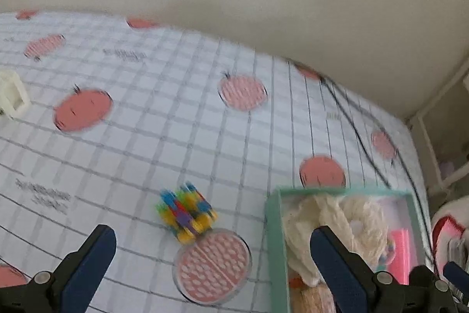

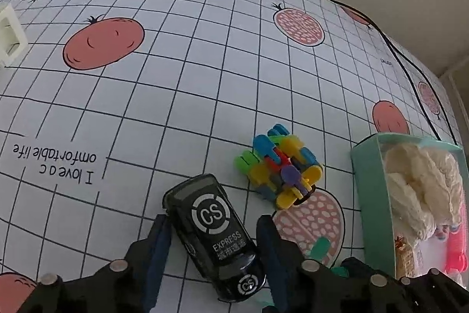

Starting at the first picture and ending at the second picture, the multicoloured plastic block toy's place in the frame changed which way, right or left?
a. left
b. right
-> b
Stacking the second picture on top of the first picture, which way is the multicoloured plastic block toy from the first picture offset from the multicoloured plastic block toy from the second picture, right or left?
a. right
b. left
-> b
